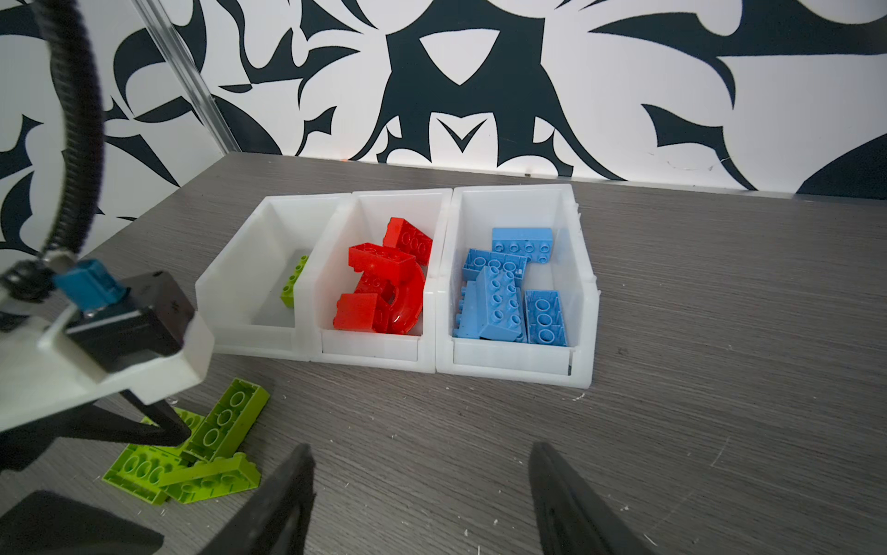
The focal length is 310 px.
### Camera-to-lime green lego at column 226, row 477 range? [centimeters] Just the number.
24.2

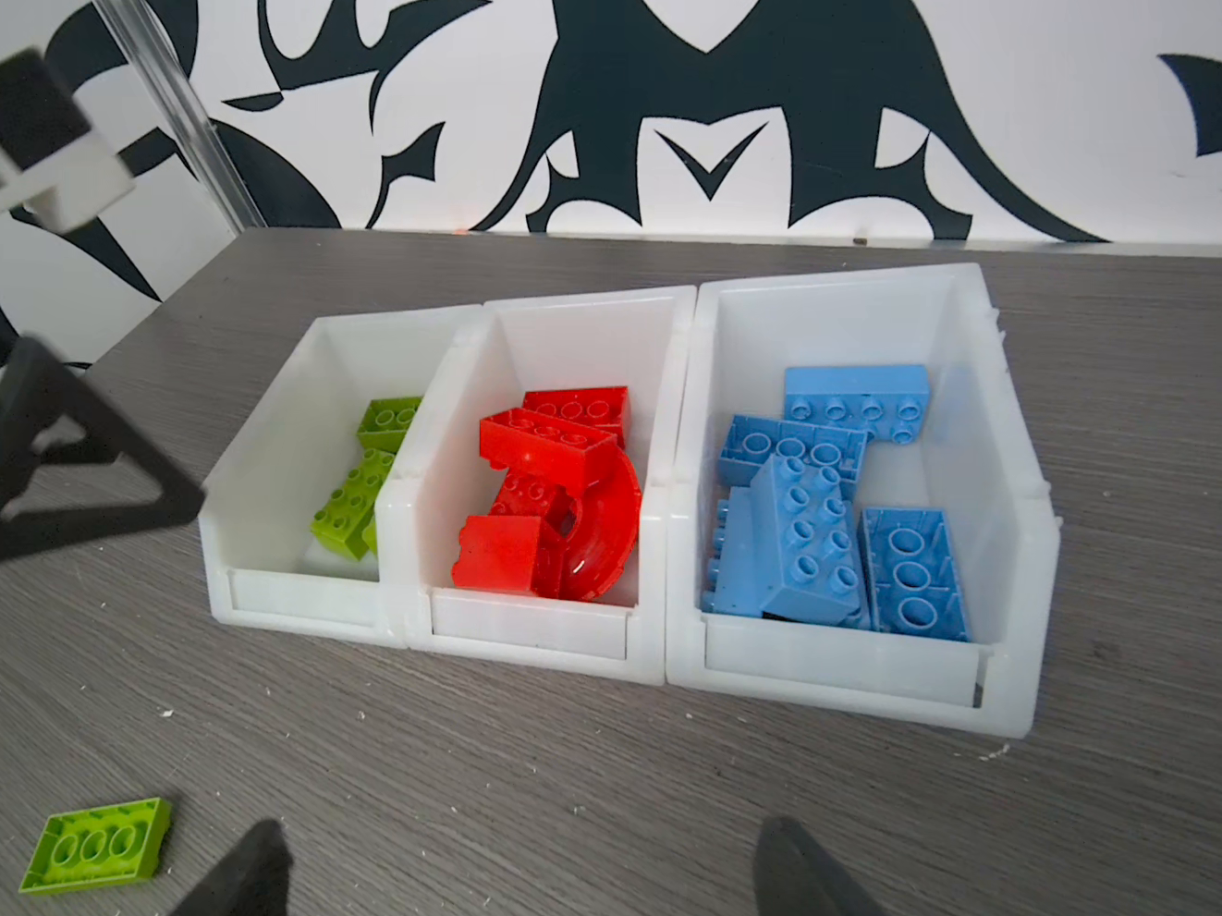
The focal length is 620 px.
### Camera-to-green brick at column 390, row 412 range? [centimeters] Just the number.
41.4

